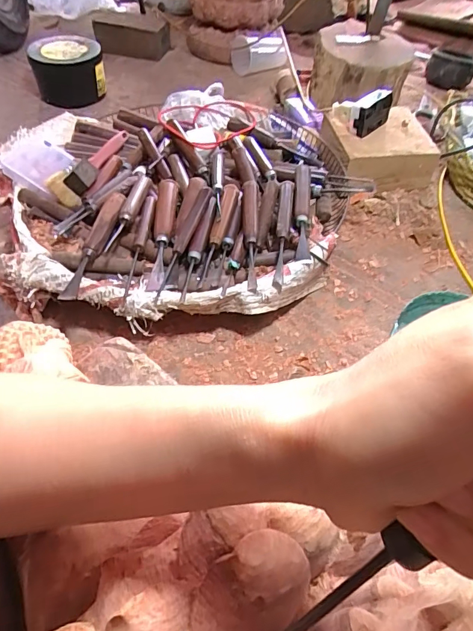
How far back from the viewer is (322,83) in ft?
2.89

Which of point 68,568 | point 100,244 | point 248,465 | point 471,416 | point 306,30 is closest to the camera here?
point 471,416

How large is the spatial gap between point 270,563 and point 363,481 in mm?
86

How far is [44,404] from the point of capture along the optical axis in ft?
0.55

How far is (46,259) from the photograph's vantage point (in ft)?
1.69

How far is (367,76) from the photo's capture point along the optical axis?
0.82 meters

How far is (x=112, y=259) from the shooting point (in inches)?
20.74

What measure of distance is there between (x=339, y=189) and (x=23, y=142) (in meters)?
0.49

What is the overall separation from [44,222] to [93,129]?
217 mm

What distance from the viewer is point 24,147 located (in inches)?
25.43

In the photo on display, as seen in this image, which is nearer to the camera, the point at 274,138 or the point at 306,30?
the point at 274,138

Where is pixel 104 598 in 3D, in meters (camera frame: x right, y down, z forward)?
(-0.052, 0.111, 0.165)

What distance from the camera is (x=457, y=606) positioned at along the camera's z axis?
0.16 meters

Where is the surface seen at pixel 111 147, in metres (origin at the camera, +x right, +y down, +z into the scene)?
(-0.198, -0.265, 0.670)

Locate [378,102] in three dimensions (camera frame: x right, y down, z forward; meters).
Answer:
(0.231, -0.345, 0.686)

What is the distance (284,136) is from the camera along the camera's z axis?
0.76 metres

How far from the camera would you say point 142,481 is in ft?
0.46

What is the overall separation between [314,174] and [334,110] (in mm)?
152

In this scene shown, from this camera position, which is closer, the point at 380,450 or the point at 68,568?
the point at 380,450

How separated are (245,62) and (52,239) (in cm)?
72.3

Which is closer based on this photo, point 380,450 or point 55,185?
point 380,450

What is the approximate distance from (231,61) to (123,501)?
1099 mm

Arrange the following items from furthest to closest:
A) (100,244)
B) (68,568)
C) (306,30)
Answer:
(306,30)
(100,244)
(68,568)
